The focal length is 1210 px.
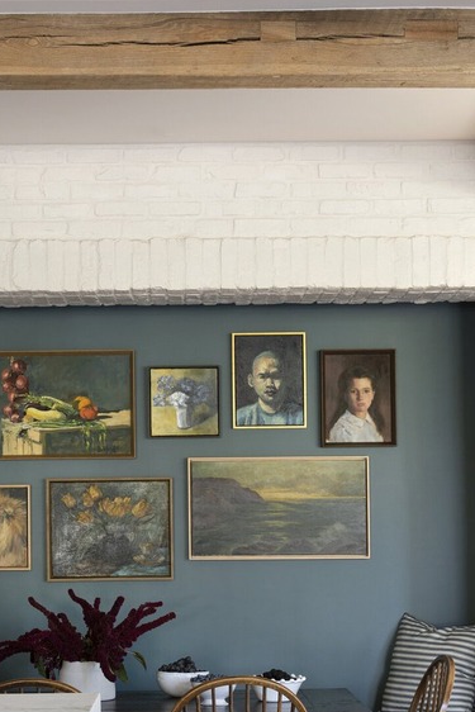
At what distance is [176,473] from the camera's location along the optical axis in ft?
17.4

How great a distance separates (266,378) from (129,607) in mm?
1176

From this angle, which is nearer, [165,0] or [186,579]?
[165,0]

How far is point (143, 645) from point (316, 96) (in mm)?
2375

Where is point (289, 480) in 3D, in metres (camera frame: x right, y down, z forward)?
(0.23, 0.55, 5.34)

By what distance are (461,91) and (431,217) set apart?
62 centimetres

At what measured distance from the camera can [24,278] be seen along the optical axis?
482 cm

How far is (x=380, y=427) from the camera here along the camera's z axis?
17.8ft

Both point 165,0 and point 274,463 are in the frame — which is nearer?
point 165,0

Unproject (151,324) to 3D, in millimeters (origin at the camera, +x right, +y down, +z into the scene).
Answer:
(-382, -135, 5402)

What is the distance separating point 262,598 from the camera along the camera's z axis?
5.27 meters

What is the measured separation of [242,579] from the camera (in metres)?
5.28

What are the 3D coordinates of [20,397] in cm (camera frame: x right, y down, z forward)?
(-95, 18, 531)

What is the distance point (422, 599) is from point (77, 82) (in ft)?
9.00

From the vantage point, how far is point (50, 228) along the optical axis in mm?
4859

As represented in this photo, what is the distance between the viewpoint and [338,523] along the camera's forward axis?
5322mm

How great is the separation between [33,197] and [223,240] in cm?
77

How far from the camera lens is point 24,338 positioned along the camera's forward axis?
17.6 feet

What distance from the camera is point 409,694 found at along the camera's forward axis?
5.06 m

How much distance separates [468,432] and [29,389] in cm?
195

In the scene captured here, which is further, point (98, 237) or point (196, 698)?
point (98, 237)
